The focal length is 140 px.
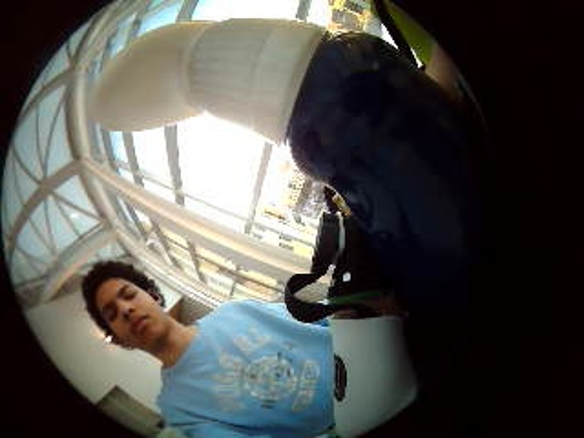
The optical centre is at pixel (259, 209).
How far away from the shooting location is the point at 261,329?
0.27 m

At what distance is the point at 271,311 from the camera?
322mm

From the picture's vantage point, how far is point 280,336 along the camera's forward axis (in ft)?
0.82

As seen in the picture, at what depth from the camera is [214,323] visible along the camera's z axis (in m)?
0.31

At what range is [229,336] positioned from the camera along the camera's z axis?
0.854 feet

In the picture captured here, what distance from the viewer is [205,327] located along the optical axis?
29.8 cm

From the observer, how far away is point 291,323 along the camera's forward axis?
0.28 meters

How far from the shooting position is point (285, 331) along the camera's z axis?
0.26 metres

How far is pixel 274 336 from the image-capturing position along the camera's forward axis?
0.25 meters
